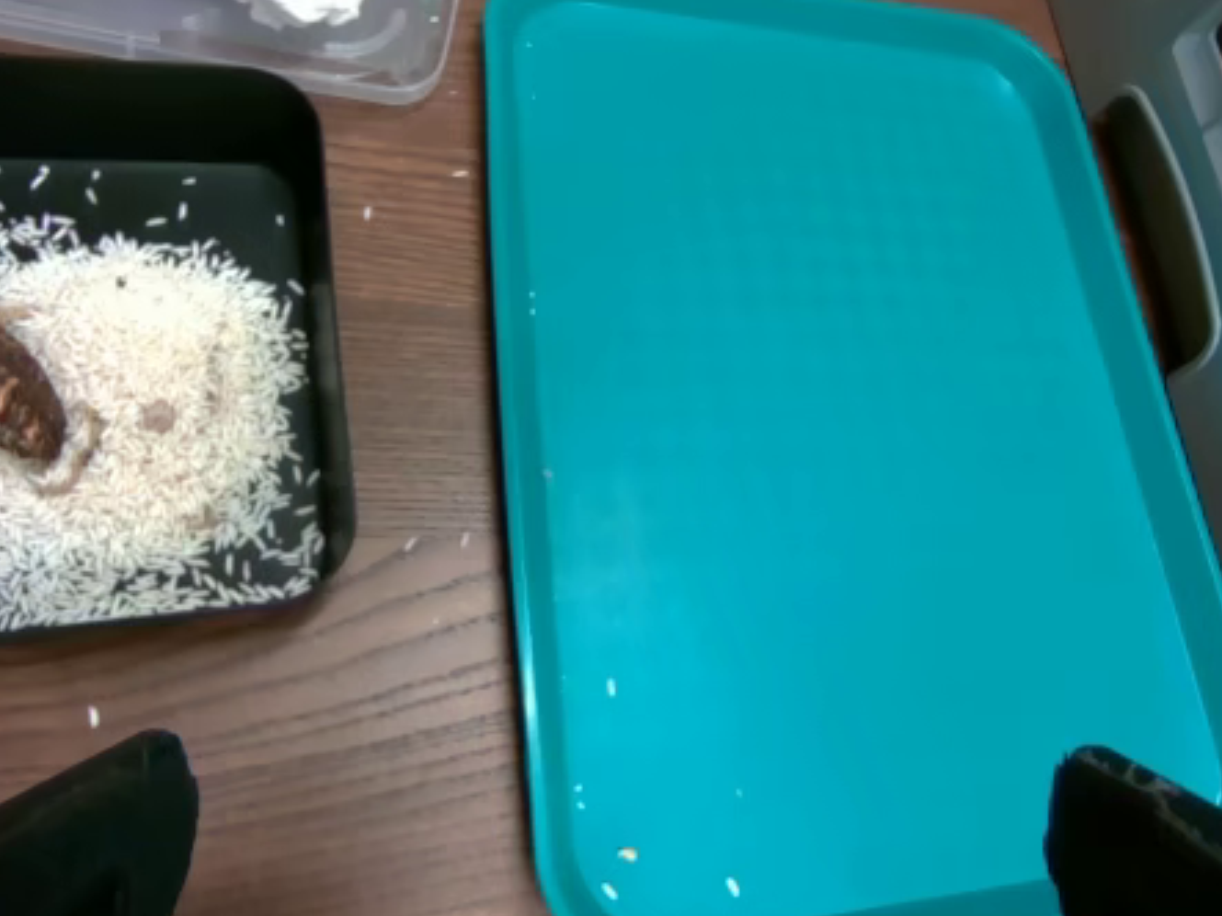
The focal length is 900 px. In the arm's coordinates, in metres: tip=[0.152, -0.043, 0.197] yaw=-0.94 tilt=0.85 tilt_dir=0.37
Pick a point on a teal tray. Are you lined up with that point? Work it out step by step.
Teal tray: pixel (873, 589)
Spot straight below the gripper: (432, 790)
Offset right in the picture ≈ 0.161 m
Offset up in the picture ≈ 0.075 m
Picture right, in the arm's axes = (cos(yaw), sin(yaw)) = (cos(-0.94), sin(-0.94)) = (0.590, -0.808)
Picture up, in the arm's axes = (-sin(yaw), cos(yaw)) = (0.808, 0.590)
Move = offset right * picture right + offset up * picture up = 0.161 * (0.590, -0.808) + 0.075 * (0.808, 0.590) = (0.156, -0.086) m
New position = tip + move = (0.152, -0.043) + (0.156, -0.086) = (0.308, -0.129) m
Length of the move = sqrt(0.156^2 + (-0.086)^2) = 0.178 m
Lined up (within 0.02 m)? 0.178 >= 0.02, so no
